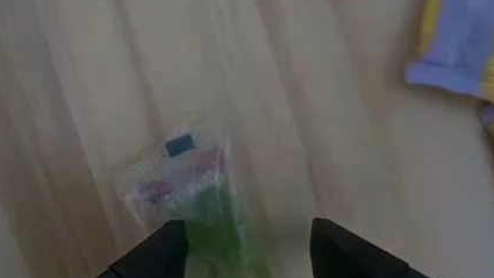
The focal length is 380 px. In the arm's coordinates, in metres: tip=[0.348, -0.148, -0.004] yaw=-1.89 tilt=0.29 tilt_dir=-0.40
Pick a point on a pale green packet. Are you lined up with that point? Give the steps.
Pale green packet: pixel (200, 227)
Going straight down, the gripper lands at: (239, 232)
Error right in the image ~ -0.012 m
Error up in the image ~ 0.001 m
Image right, in the arm's axes = (cos(yaw), sin(yaw)) = (cos(-1.89), sin(-1.89)) = (-0.314, -0.949)
Image up, in the arm's axes = (-sin(yaw), cos(yaw)) = (0.949, -0.314)
Move = error right * image right + error up * image up = -0.012 * (-0.314, -0.949) + 0.001 * (0.949, -0.314) = (0.005, 0.011) m
New position = tip + move = (0.348, -0.148) + (0.005, 0.011) = (0.353, -0.137) m
Length of the move = sqrt(0.005**2 + 0.011**2) = 0.012 m
Lined up (within 0.02 m)? 0.012 < 0.02, so yes
